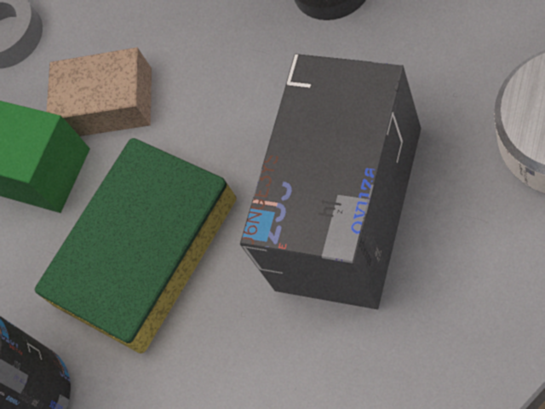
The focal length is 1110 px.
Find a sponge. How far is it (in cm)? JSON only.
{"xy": [136, 244], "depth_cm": 66.9}
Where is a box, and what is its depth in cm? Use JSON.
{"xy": [334, 180], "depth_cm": 59.6}
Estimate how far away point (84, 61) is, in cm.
73.3
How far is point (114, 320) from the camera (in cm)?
65.2
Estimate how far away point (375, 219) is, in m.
0.607
